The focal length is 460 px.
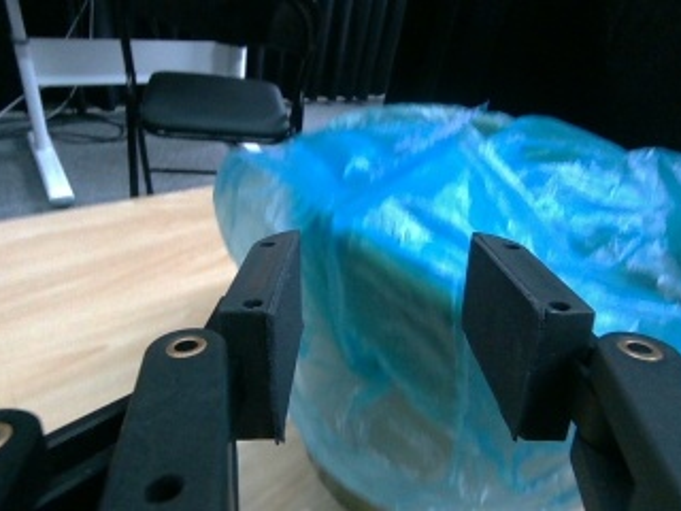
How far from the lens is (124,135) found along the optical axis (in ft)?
6.193

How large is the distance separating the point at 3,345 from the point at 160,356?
0.345m

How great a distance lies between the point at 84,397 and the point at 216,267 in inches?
6.50

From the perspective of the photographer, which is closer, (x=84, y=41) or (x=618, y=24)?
(x=618, y=24)

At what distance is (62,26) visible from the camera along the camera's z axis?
65.53 inches

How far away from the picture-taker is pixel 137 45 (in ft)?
5.472

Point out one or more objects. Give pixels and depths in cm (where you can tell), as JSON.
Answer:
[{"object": "bag", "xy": [528, 235]}, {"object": "table", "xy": [28, 288], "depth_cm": 37.9}]

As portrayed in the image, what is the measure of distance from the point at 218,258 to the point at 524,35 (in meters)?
1.160

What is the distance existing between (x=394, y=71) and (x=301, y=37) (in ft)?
1.894

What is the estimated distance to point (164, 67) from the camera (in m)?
1.761

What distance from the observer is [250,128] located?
1.152 metres

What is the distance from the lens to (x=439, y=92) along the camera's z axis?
1473mm

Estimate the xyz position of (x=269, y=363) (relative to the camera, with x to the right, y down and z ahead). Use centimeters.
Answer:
(-1.2, 1.8, 7.7)

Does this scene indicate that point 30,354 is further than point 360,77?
No

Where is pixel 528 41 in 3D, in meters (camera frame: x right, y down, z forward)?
(0.503, -0.572, 1.226)

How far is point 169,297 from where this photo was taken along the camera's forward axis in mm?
400

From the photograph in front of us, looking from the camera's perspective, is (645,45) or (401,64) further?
(401,64)

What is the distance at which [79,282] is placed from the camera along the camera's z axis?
15.53 inches
